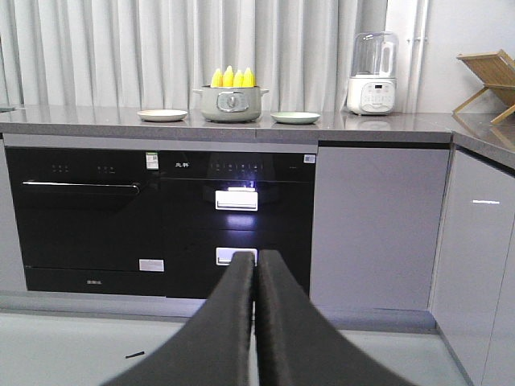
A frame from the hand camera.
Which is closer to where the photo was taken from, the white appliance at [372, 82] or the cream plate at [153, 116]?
The cream plate
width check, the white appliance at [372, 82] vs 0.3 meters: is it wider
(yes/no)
No
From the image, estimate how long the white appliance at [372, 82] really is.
0.36 meters
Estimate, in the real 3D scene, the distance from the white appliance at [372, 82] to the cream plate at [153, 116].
0.96 meters
